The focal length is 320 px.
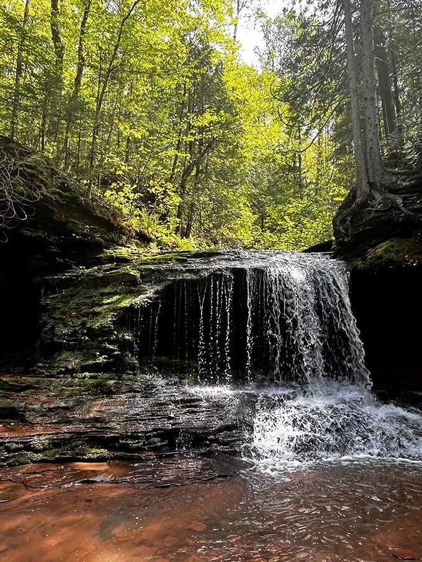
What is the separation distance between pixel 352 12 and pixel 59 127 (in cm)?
1051

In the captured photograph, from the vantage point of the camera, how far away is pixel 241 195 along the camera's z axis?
15.1 metres

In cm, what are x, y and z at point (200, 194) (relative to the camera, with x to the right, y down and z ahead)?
(-47, -370, 1382)

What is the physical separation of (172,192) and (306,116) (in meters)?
5.77

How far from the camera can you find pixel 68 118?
924 centimetres

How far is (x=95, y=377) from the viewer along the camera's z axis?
6.23 m

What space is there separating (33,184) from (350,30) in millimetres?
10226

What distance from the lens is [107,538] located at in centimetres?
274

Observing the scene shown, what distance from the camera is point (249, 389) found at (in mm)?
7055

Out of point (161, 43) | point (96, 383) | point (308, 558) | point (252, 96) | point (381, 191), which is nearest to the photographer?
point (308, 558)

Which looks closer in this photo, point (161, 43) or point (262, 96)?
point (161, 43)

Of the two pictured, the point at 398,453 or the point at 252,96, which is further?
the point at 252,96

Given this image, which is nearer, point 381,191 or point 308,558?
point 308,558

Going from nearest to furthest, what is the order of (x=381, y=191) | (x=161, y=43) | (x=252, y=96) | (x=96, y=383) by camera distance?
(x=96, y=383)
(x=381, y=191)
(x=161, y=43)
(x=252, y=96)

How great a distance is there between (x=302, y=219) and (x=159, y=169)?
7497 mm

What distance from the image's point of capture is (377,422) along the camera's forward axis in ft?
18.1

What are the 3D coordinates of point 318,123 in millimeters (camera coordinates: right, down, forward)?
(4112, -6019, 12289)

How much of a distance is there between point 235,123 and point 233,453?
12138 mm

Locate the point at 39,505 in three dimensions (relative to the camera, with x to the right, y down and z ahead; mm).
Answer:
(-1733, 2275, 3250)

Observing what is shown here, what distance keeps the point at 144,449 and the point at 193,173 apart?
12.5 metres

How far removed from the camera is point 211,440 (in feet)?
15.9

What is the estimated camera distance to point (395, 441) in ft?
16.6

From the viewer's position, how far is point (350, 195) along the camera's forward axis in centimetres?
994
